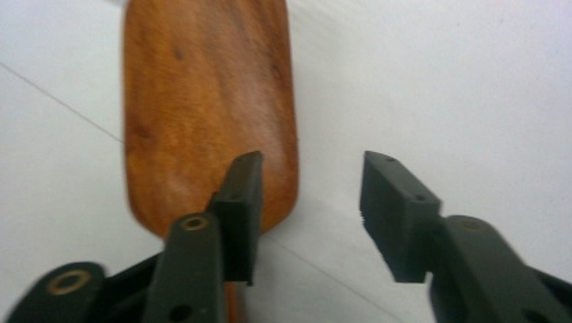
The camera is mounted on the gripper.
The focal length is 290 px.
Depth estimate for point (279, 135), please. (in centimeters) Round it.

The distance from the camera to point (279, 135) is 13 cm.

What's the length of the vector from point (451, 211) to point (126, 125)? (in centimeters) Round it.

distance from point (451, 211) to point (126, 125) is roughly 17 cm

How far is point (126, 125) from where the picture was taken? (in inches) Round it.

The estimated depth of point (126, 125) from the camera is 5 in.

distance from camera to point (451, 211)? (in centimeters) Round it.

Seen from the camera, point (451, 211) lies at a depth of 16 cm.

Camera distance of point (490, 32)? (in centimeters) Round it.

The estimated depth of point (490, 32) from the camera is 18 cm.

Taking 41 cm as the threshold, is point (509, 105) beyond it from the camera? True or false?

false

